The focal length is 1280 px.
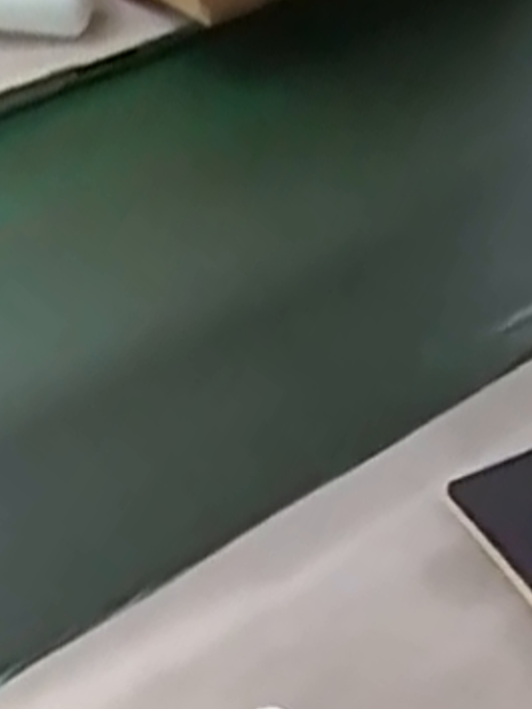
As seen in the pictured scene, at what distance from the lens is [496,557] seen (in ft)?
1.892

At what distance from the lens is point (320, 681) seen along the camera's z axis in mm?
523

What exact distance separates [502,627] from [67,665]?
0.619 ft

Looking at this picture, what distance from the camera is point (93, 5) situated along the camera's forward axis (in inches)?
36.39

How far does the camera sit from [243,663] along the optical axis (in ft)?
1.742

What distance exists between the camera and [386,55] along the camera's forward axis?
109.3 cm

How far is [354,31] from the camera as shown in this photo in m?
1.063

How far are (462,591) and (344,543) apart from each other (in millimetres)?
62

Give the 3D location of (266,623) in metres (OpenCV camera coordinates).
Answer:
(0.000, 0.118, 0.552)

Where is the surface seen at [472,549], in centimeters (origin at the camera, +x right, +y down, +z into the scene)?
(9.5, 8.9, 58.1)

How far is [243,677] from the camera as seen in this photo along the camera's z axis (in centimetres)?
52.4

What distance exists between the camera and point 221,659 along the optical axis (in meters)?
0.532

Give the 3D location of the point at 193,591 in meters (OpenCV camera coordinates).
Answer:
(-0.033, 0.108, 0.573)

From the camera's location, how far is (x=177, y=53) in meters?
0.952
